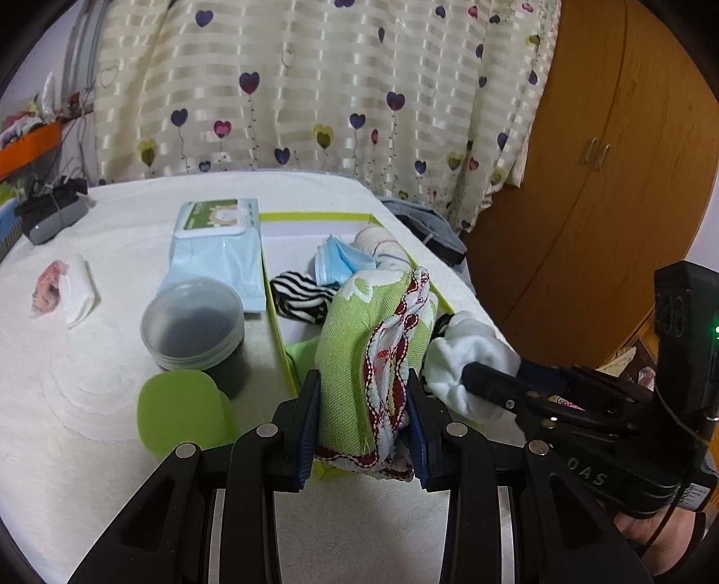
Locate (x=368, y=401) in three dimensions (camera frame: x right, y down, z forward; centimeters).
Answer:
(0.3, 3.4, 9.4)

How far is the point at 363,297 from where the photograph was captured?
0.449 feet

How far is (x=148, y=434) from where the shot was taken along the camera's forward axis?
0.09m

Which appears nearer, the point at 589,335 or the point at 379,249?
the point at 379,249

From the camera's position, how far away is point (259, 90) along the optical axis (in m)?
0.50

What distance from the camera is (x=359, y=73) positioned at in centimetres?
53.0

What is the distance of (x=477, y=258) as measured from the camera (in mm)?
1047

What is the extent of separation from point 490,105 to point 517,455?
100.1 cm

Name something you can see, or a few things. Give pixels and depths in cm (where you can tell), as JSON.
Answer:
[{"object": "white textured bedcover", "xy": [68, 404]}, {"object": "pale rolled sock", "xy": [382, 243], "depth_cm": 27.6}, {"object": "wipes pack", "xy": [220, 252], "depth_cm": 19.3}, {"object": "folded green woven cloth", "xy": [360, 342], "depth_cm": 11.5}, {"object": "striped black-and-white sock", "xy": [299, 294], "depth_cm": 21.9}, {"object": "green-rimmed box", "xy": [315, 217], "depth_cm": 32.8}]

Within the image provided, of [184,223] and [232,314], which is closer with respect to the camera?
[232,314]

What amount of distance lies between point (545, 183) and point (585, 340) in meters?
0.54

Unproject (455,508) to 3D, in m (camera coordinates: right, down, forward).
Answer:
(0.023, 0.047, 0.049)

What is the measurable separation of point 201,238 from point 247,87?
601mm

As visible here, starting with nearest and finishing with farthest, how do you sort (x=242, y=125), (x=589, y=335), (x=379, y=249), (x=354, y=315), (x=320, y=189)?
1. (x=354, y=315)
2. (x=379, y=249)
3. (x=320, y=189)
4. (x=242, y=125)
5. (x=589, y=335)

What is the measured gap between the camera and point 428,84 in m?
0.61

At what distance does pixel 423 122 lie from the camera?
27.77 inches

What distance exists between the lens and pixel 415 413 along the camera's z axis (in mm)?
88

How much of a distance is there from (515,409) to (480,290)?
1.04 meters
